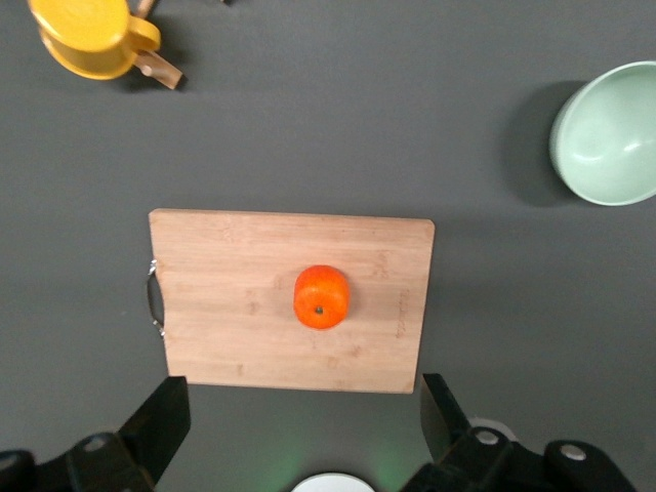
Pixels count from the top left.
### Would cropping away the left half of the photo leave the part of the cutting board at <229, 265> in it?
no

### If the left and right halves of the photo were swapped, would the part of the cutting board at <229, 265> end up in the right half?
yes

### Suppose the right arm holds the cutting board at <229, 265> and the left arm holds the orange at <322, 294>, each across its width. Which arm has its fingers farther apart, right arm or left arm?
right arm

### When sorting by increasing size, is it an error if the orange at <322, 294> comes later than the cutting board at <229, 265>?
yes

